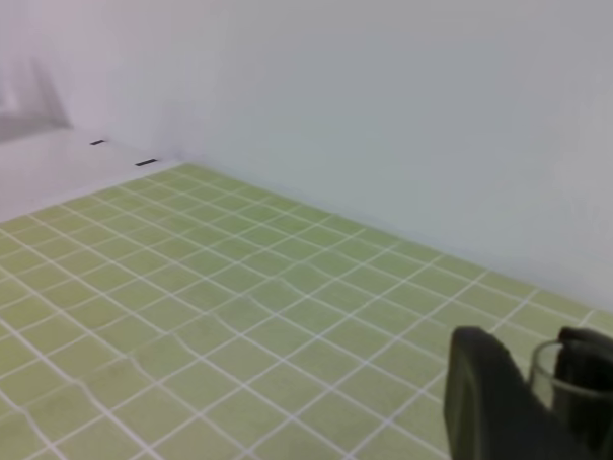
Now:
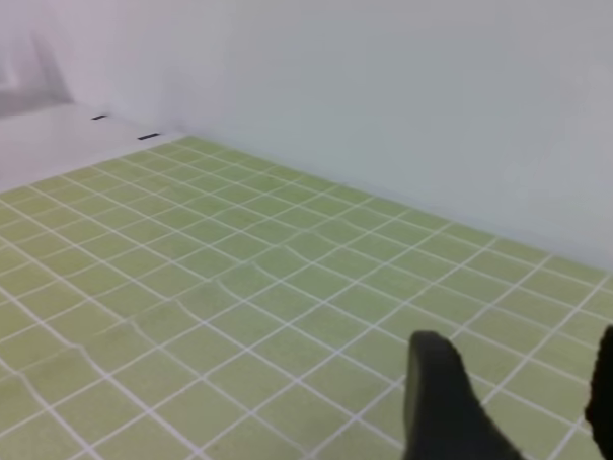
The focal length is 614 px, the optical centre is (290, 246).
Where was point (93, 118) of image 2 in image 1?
[91, 143]
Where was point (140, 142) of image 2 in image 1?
[138, 169]
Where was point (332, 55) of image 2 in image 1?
[327, 90]
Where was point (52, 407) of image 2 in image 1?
[54, 445]
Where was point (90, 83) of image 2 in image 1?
[89, 108]
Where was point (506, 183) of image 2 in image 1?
[494, 219]
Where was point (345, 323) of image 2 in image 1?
[338, 359]
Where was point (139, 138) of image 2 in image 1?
[136, 164]
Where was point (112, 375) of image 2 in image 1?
[112, 412]
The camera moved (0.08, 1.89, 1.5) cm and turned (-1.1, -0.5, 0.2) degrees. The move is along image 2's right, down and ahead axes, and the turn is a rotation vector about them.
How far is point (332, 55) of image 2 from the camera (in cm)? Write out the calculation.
In image 1: (327, 90)
Lens distortion: small
Without the rotation = (327, 90) rotated by (1.1, 0.5, -0.2) degrees = (332, 77)
Disparity in y = 77 - 55 = 22 px
Pixels from centre = 77 - 246 = -169 px
Depth = (focal length * move down - pixels from centre * move ahead) / disparity = (614 * 1.89 - (-169) * 1.5) / 22 = (1160.46 - (-253.5)) / 22 = 1413.96 / 22 = 64.3 cm
